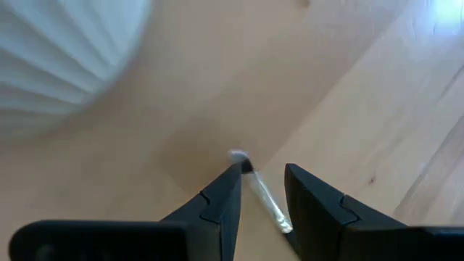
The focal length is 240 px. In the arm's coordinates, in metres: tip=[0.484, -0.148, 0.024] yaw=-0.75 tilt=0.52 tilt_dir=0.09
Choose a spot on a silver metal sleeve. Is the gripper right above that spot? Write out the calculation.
Silver metal sleeve: at (259, 188)
Where the gripper would land: (238, 168)
Error right in the picture ≈ 0.014 m
Error up in the picture ≈ -0.012 m
Picture right, in the arm's axes = (cos(yaw), sin(yaw)) = (cos(-0.75), sin(-0.75)) = (0.732, -0.682)
Picture up, in the arm's axes = (-sin(yaw), cos(yaw)) = (0.682, 0.732)
Move = error right × picture right + error up × picture up = 0.014 × (0.732, -0.682) + (-0.012) × (0.682, 0.732) = (0.002, -0.018) m
Goal = tip + move = (0.484, -0.148) + (0.002, -0.018) = (0.486, -0.166) m
Length of the move = √(0.002² + (-0.018)²) = 0.018 m
Lined up (within 0.02 m)? 0.018 < 0.02, so yes
